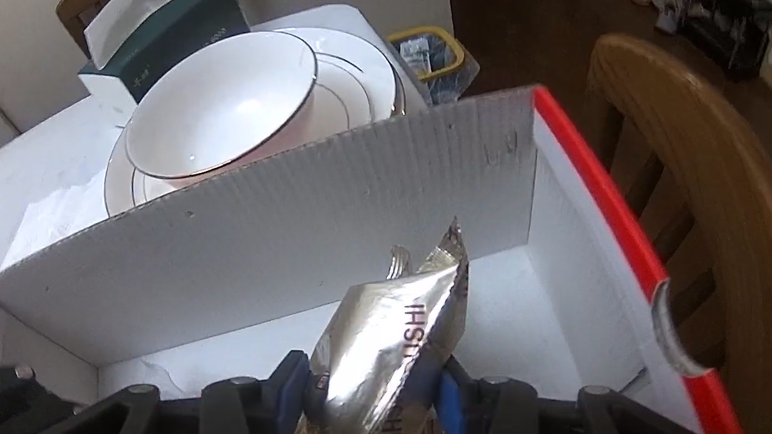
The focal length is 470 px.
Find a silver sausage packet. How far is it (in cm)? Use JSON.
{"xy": [389, 338], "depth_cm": 12.1}
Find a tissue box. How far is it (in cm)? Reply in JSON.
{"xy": [205, 14], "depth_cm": 36.6}
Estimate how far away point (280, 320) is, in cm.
25.2
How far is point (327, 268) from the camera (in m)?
0.225
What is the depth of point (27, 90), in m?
0.987
